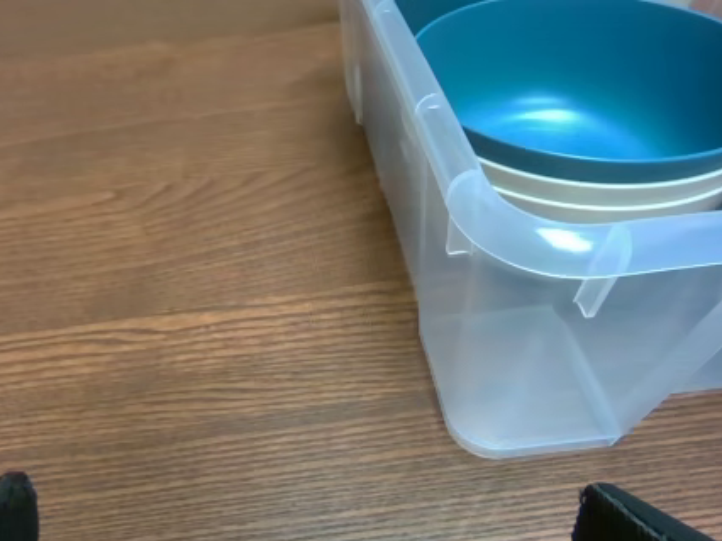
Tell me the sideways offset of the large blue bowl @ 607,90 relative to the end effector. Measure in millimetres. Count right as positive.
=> 176
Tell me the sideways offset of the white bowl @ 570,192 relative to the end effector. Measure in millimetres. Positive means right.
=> 106
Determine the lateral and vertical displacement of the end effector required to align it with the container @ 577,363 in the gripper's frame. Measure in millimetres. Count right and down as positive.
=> [89, 24]
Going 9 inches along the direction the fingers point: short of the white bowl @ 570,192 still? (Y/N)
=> N
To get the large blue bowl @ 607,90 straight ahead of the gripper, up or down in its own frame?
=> up
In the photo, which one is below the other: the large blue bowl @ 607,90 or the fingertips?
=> the fingertips
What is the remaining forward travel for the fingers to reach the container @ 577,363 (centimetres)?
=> 8.4
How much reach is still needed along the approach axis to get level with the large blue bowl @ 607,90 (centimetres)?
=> 27.7
